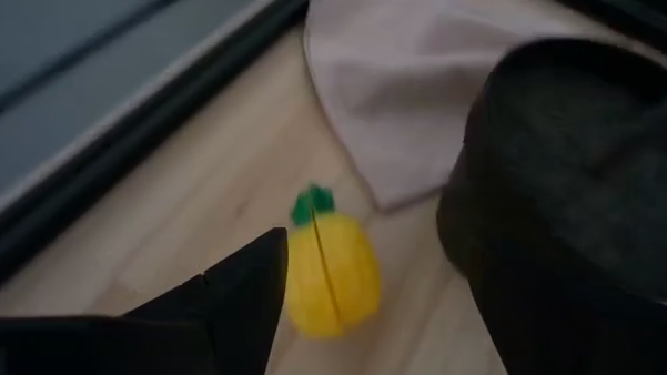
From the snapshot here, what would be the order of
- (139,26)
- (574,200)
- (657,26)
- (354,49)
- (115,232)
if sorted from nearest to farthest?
(574,200), (115,232), (354,49), (657,26), (139,26)

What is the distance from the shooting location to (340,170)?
0.224 meters

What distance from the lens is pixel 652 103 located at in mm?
157

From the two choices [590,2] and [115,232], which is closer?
[115,232]

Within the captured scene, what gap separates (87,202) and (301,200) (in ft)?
0.369

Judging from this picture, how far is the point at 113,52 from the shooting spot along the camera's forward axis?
1.306 meters

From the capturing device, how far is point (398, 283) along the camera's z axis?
0.197 m

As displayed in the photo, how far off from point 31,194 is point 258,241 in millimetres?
154

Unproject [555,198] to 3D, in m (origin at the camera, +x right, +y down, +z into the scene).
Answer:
(0.082, 0.004, 0.130)

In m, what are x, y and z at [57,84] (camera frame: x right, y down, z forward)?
(-0.923, -0.343, 1.217)

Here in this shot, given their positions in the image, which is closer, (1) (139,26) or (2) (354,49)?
(2) (354,49)

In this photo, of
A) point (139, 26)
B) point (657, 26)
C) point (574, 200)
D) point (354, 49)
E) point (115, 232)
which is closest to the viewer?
point (574, 200)

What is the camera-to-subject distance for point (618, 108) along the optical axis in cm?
15.7

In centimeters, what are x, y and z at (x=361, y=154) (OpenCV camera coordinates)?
(1.8, -2.1, 22.6)

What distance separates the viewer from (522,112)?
147mm

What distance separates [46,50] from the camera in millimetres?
1274

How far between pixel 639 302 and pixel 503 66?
0.113 m

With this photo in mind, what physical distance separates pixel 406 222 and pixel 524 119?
91mm

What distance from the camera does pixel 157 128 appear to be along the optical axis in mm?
210

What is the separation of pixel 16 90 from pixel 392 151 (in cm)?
147.4

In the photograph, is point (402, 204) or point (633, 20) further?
point (633, 20)

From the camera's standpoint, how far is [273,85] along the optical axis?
0.248m

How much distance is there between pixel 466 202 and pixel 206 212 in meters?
0.137
